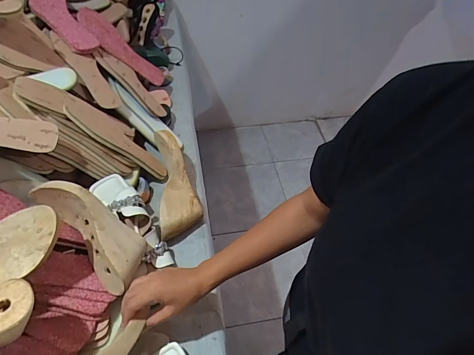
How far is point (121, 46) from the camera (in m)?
0.78
